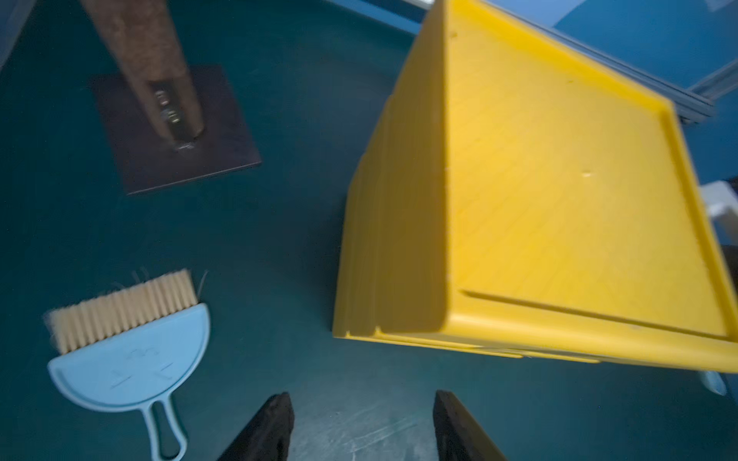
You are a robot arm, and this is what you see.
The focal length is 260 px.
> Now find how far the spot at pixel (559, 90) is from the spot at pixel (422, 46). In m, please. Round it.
0.09 m
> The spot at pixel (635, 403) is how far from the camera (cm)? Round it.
39 cm
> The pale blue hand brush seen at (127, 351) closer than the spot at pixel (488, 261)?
No
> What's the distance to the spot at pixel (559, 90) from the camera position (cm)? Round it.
16 cm
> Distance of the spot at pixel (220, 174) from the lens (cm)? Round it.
30 cm
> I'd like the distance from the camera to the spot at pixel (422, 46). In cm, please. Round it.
16 cm
